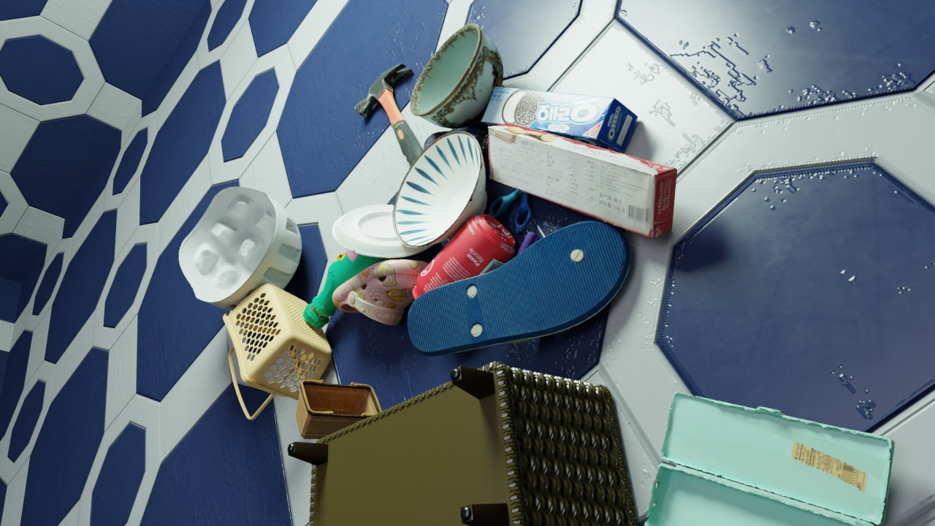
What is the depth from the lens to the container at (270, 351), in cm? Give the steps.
Edges: (245, 297), (296, 399)
Real span parallel to the image plane ≈ 18.8 cm
Span in pixels = √((296 - 245)² + (399 - 297)²) = 114 px
Focal length ≈ 670 px
Distance = focal length · real span / span in pixels = 670 · 18.8 / 114 = 110.5 cm
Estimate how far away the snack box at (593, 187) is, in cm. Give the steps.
Edges: (488, 151), (674, 206)
Real span parallel to the image plane ≈ 23.0 cm
Span in pixels = √((674 - 488)² + (206 - 151)²) = 194 px
Distance = focal length · real span / span in pixels = 670 · 23.0 / 194 = 79.4 cm
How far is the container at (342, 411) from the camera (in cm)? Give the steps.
Edges: (296, 409), (381, 409)
Real span parallel to the image plane ≈ 12.1 cm
Span in pixels = 381 - 296 = 85 px
Distance = focal length · real span / span in pixels = 670 · 12.1 / 85 = 95.4 cm
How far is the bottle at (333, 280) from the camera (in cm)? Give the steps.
Edges: (369, 256), (308, 325)
Real span parallel to the image plane ≈ 14.8 cm
Span in pixels = √((369 - 308)² + (325 - 256)²) = 92 px
Distance = focal length · real span / span in pixels = 670 · 14.8 / 92 = 107.8 cm
